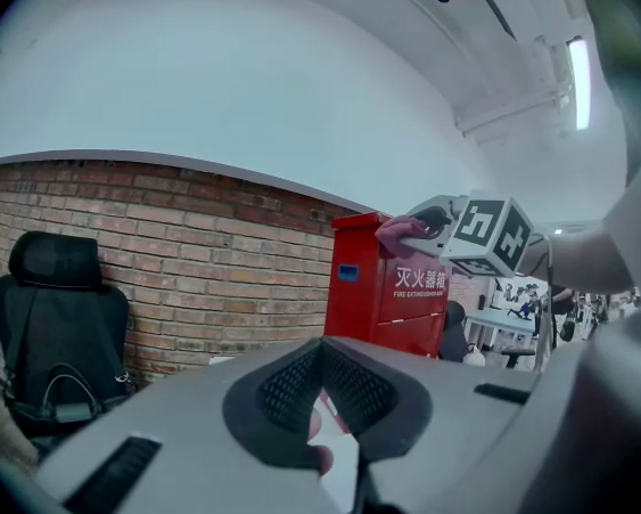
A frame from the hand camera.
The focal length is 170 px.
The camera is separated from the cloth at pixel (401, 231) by 0.27 m.
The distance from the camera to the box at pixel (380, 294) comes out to 0.33 m.
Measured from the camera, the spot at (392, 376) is 0.06 m away.
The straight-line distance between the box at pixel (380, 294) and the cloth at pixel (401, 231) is 0.13 m.
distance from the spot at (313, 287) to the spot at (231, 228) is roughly 0.42 m
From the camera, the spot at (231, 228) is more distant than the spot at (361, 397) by 0.53 m.
